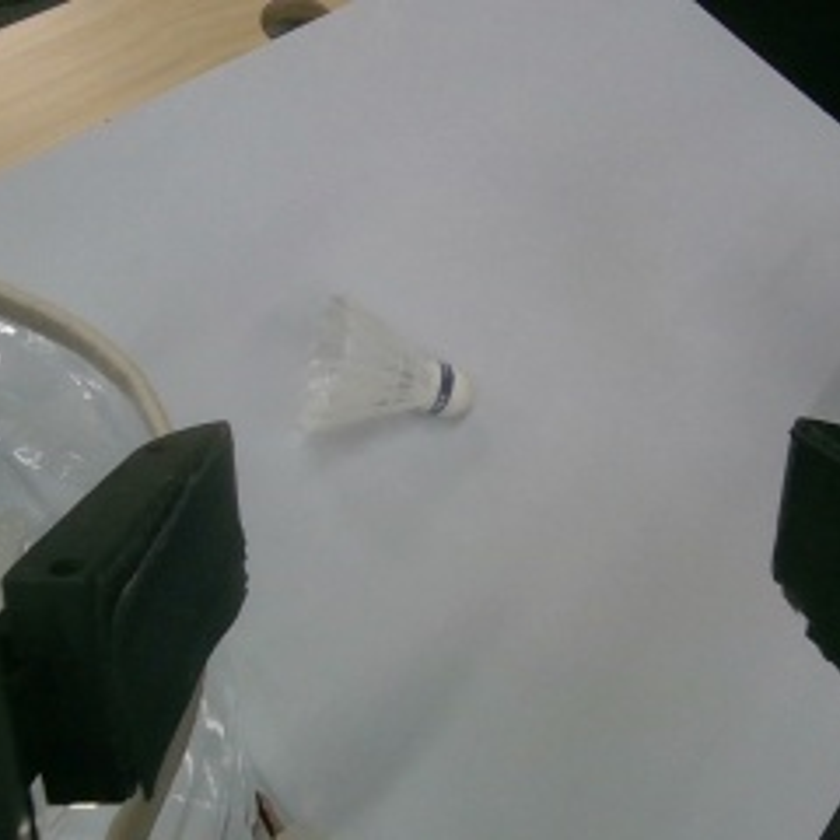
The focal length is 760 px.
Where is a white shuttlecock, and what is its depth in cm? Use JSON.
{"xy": [376, 376], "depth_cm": 33.6}
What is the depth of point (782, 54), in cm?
58.6
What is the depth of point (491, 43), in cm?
48.6
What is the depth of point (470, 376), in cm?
39.2
